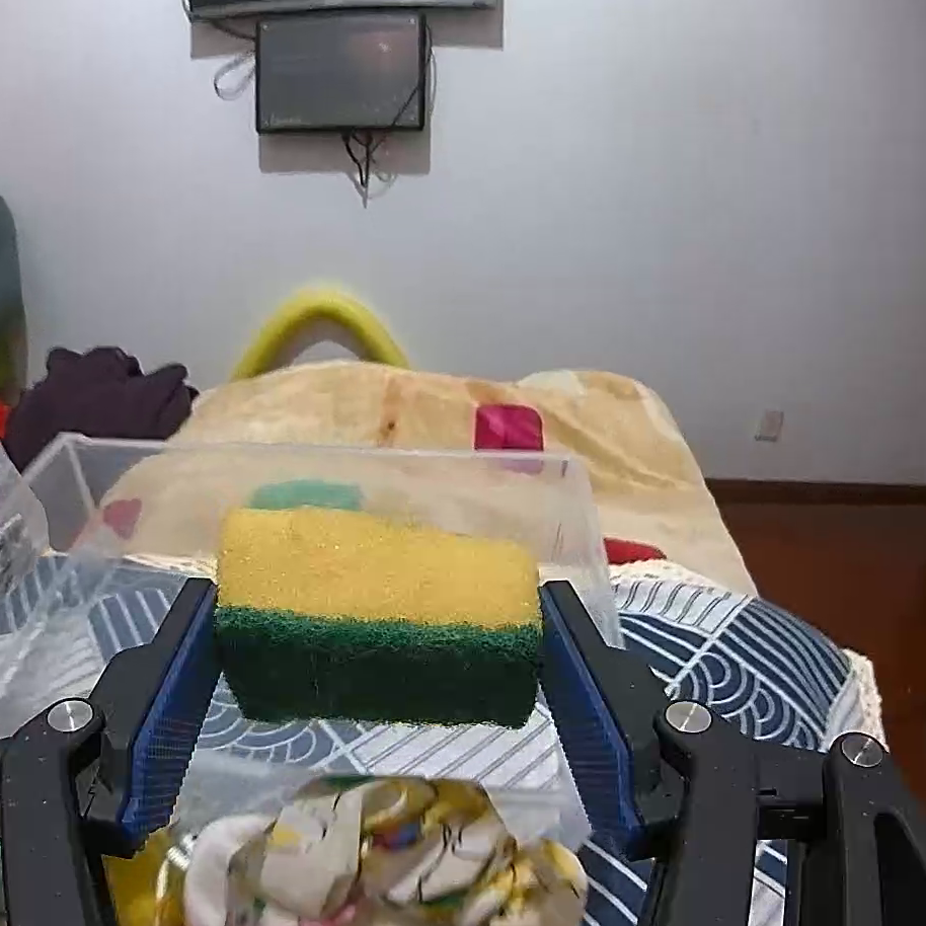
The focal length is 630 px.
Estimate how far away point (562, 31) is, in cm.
119.9
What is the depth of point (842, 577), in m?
1.337
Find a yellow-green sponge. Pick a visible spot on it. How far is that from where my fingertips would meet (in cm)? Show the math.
Where the fingertips would meet: at (378, 617), depth ~ 12.9 cm
Yellow-green sponge: at (377, 616), depth ~ 10.6 cm
Ahead = object depth - fingertip depth = 10.6 - 12.9 = -2.3 cm
Right of the fingertips ~ 0.0 cm
Down from the fingertips ~ -0.7 cm
Distance = sqrt(ahead**2 + right**2 + down**2) = sqrt((-2.3)**2 + 0.0**2 + (-0.7)**2) = 2.4 cm
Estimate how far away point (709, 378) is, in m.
1.537
